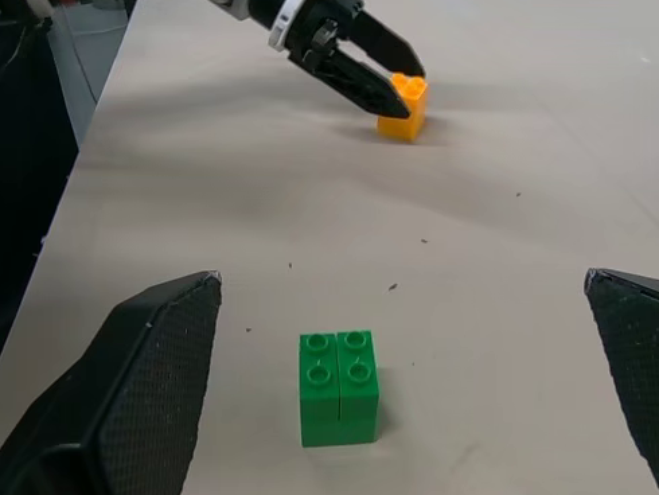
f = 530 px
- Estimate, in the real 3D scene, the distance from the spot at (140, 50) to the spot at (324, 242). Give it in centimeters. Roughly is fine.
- Estimated: 34 cm.
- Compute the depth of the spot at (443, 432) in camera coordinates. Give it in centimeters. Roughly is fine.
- Somewhere near 23 cm.
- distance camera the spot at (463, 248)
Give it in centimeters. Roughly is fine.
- 31 cm from the camera.
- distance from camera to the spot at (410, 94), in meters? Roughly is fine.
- Somewhere near 0.39 m.
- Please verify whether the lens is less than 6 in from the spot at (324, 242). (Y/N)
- N
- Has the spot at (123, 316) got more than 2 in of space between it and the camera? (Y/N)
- Y
